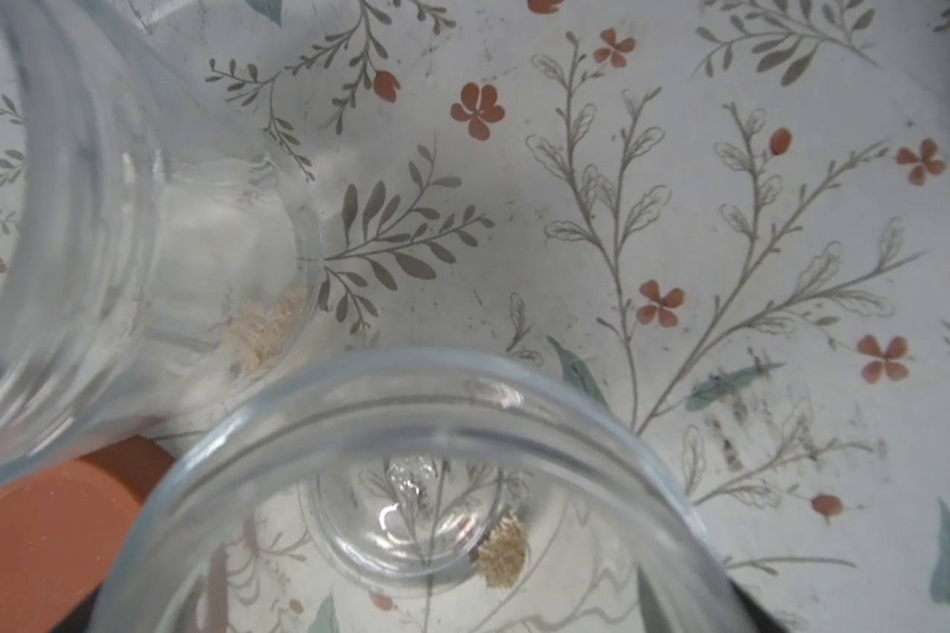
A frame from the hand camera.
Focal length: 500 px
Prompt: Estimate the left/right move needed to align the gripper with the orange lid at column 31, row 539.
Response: 12.1 centimetres to the left

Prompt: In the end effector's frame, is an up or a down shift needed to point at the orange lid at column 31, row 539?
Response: down

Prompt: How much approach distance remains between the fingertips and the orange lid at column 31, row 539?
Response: 4.0 centimetres

